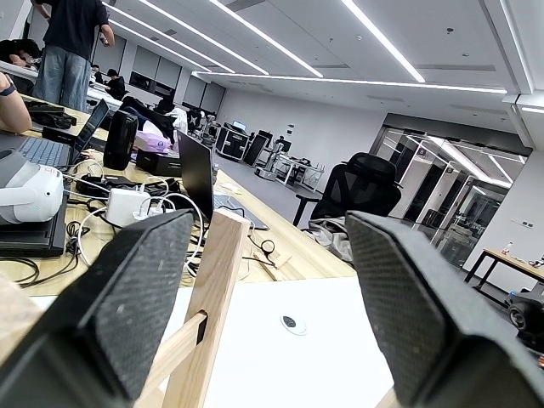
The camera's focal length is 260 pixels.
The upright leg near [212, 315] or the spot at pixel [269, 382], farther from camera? the spot at pixel [269, 382]
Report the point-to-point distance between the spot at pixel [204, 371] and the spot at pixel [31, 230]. Around 459 millimeters.
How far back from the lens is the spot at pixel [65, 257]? It's 447 millimeters away.
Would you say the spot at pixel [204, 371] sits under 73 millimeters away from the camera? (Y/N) N
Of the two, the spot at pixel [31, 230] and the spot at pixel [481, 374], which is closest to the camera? The spot at pixel [481, 374] is closer to the camera.
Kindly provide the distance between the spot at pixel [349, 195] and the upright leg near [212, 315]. approx 1856 millimeters
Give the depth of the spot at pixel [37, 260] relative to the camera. It's roughly 415 millimeters from the lens.
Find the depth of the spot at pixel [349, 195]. Around 1901 millimeters.
